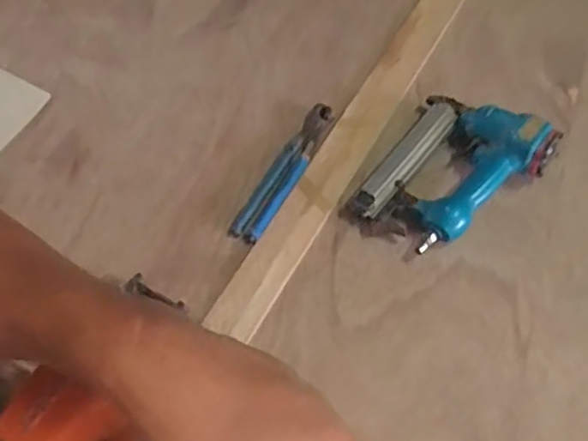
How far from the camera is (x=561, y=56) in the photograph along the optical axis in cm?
87.3

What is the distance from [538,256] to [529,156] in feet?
0.396

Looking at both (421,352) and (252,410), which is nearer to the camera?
(252,410)

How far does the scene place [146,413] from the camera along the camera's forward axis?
0.826 feet

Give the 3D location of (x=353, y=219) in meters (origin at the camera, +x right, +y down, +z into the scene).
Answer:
(0.072, -0.002, 0.761)

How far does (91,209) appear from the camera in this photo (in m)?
0.810

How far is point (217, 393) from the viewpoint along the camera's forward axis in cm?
25.7

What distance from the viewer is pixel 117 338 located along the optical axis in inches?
10.17

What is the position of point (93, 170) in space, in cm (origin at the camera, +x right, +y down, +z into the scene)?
(-26.5, -6.6, 83.3)

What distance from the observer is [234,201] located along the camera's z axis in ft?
2.606

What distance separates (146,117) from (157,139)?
0.122ft

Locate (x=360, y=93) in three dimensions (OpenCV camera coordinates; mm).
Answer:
(90, -173, 855)

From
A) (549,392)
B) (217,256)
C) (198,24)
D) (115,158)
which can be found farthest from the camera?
(198,24)

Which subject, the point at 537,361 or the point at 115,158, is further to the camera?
the point at 115,158

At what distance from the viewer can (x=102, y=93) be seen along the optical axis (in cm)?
88.3

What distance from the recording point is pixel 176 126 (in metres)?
0.838

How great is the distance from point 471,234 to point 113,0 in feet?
2.229

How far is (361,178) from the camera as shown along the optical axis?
795 millimetres

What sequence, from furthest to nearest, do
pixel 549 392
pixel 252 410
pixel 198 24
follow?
pixel 198 24
pixel 549 392
pixel 252 410

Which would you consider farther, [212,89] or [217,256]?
[212,89]

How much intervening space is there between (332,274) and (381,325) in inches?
3.24

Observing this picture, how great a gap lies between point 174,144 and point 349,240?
27.0 cm

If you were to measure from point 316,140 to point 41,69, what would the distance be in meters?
0.435
